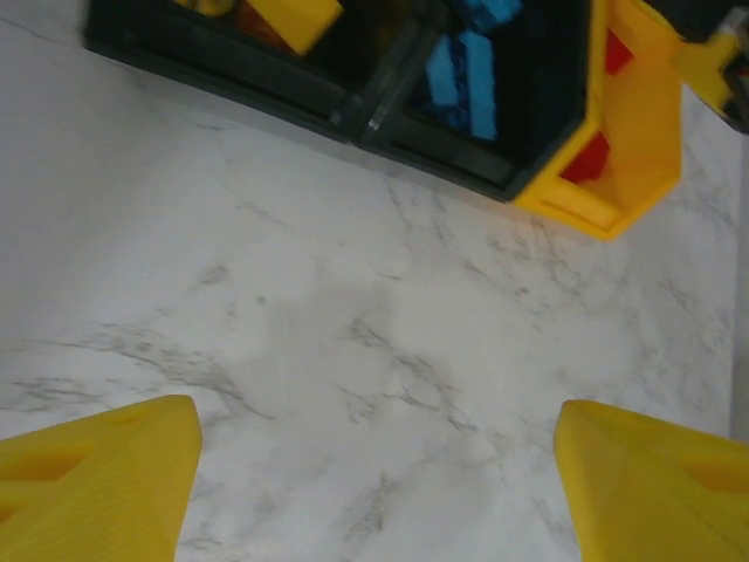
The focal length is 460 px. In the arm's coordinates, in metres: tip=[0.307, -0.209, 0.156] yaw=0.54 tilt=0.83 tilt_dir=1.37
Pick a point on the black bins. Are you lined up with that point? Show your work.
Black bins: pixel (293, 104)
Where the gripper would land if it went straight down: (196, 356)
Offset right in the picture ≈ 0.030 m
Offset up in the picture ≈ 0.115 m
Picture right, in the arm's axes = (cos(yaw), sin(yaw)) = (cos(0.54), sin(0.54)) = (0.858, 0.514)
Picture up, in the arm's axes = (-sin(yaw), cos(yaw)) = (-0.514, 0.858)
Move = offset right × picture right + offset up × picture up = 0.030 × (0.858, 0.514) + 0.115 × (-0.514, 0.858) = (-0.033, 0.114) m
Goal = tip + move = (0.307, -0.209) + (-0.033, 0.114) = (0.274, -0.095) m
Distance to move = √((-0.033)² + 0.114²) = 0.119 m
Lined up (within 0.02 m)? 0.119 ≥ 0.02, so no
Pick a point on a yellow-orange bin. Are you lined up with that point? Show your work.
Yellow-orange bin: pixel (638, 130)
Where the gripper would land if it went straight down: (196, 356)
Offset right in the picture ≈ 0.304 m
Offset up in the picture ≈ 0.158 m
Picture right, in the arm's axes = (cos(yaw), sin(yaw)) = (cos(0.54), sin(0.54)) = (0.858, 0.514)
Picture up, in the arm's axes = (-sin(yaw), cos(yaw)) = (-0.514, 0.858)
Move = offset right × picture right + offset up × picture up = 0.304 × (0.858, 0.514) + 0.158 × (-0.514, 0.858) = (0.180, 0.292) m
Goal = tip + move = (0.307, -0.209) + (0.180, 0.292) = (0.487, 0.083) m
Distance to move = √(0.180² + 0.292²) = 0.343 m
Lined up (within 0.02 m)? 0.343 ≥ 0.02, so no
